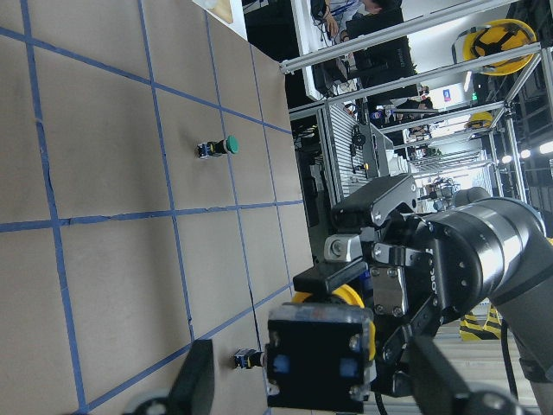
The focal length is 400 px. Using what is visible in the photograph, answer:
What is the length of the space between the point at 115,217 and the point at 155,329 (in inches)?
7.61

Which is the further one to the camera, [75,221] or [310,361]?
[75,221]

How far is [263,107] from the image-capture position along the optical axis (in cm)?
119.9

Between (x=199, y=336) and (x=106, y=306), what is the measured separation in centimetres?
22.8

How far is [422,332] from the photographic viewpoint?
24.3 centimetres

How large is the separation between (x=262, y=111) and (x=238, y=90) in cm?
14.0

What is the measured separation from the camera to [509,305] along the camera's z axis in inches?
13.89

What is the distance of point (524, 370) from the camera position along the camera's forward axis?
15.58 inches

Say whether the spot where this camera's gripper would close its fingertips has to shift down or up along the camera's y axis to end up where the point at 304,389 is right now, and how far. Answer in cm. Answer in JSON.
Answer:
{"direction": "down", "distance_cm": 2.1}

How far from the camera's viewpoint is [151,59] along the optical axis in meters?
0.745

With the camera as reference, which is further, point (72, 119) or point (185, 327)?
point (185, 327)

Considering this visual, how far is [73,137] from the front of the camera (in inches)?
22.03

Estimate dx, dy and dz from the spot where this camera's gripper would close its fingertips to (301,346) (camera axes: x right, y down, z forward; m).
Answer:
(-0.003, 0.002, 0.013)

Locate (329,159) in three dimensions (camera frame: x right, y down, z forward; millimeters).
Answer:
(248, -243, 1961)

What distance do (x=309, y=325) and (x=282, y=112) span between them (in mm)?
1235

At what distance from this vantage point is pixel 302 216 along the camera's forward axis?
1360mm

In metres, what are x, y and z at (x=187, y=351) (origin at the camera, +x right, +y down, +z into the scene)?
(-0.162, 0.251, 0.707)

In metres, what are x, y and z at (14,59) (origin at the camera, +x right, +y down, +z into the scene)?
(-0.329, -0.186, 0.496)

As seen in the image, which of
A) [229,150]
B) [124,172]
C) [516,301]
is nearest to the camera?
[516,301]

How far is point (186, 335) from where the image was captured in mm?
716

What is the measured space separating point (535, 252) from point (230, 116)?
78.4cm

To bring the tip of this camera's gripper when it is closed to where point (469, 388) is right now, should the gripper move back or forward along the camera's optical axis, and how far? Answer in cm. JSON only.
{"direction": "back", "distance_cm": 3.9}

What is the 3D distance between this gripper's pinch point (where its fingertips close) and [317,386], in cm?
2.4

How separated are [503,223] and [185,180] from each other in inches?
23.22

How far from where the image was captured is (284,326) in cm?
17.4

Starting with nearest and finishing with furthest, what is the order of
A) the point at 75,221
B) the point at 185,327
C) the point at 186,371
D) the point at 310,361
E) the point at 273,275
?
the point at 186,371, the point at 310,361, the point at 75,221, the point at 185,327, the point at 273,275

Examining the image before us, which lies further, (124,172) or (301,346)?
(124,172)
